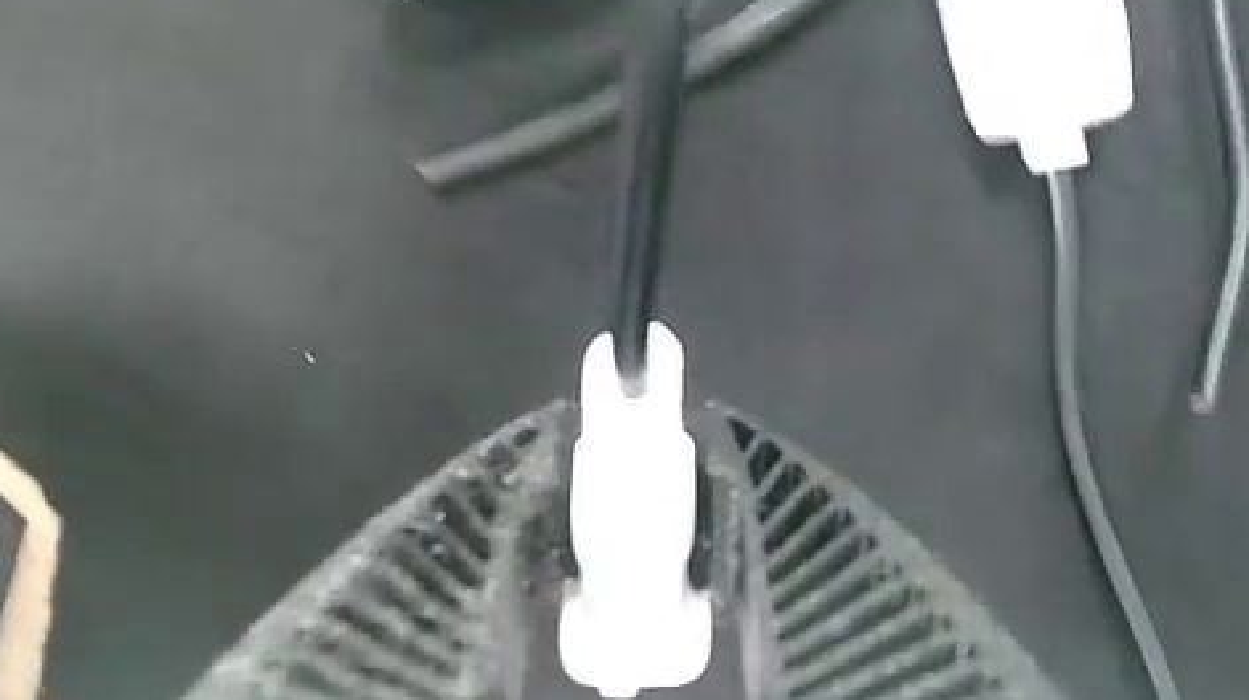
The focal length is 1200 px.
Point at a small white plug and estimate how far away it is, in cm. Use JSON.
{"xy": [635, 621], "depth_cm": 12.1}
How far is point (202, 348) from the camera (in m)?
0.24
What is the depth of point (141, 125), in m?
0.24
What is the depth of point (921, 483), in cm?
24.1
